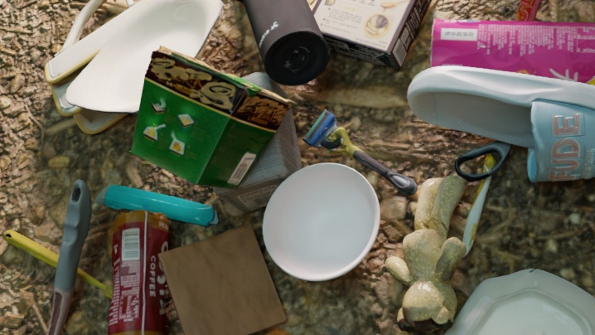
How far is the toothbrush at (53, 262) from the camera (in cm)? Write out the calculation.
Opposite edges: (4, 232), (112, 292)
Real size across the line of sight ≈ 13.8 cm
Size in pixels = sqrt((112 - 4)^2 + (292 - 232)^2) = 124 px
Focal length ≈ 760 px
Depth = focal length * real size / size in pixels = 760 * 13.8 / 124 = 84.6 cm
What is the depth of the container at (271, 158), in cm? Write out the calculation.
Opposite edges: (277, 84), (244, 212)
Real size across the line of sight ≈ 13.9 cm
Size in pixels = sqrt((277 - 244)^2 + (212 - 84)^2) = 132 px
Depth = focal length * real size / size in pixels = 760 * 13.9 / 132 = 80.0 cm
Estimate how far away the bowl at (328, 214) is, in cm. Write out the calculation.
Opposite edges: (321, 163), (321, 281)
Real size across the line of sight ≈ 11.8 cm
Size in pixels = 281 - 163 = 118 px
Depth = focal length * real size / size in pixels = 760 * 11.8 / 118 = 76.0 cm
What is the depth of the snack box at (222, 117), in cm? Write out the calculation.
Opposite edges: (145, 75), (280, 129)
Real size across the line of sight ≈ 13.7 cm
Size in pixels = sqrt((280 - 145)^2 + (129 - 75)^2) = 145 px
Depth = focal length * real size / size in pixels = 760 * 13.7 / 145 = 71.8 cm
